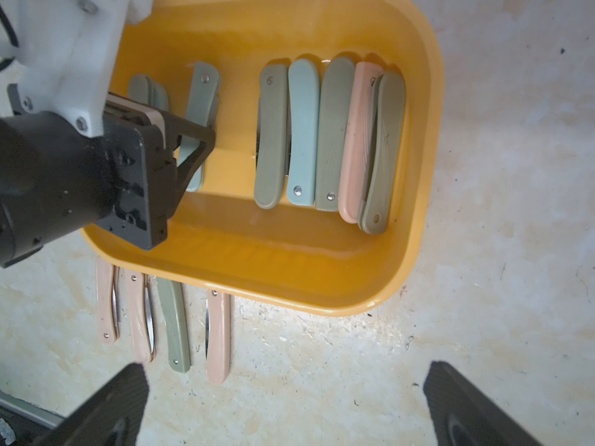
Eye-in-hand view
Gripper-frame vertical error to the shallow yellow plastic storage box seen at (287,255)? 50 millimeters down
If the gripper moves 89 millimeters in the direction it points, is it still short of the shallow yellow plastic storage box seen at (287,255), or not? yes
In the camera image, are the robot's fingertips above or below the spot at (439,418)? above
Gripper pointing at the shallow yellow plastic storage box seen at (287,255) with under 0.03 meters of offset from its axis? no
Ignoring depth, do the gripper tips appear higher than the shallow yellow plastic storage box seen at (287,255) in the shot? no
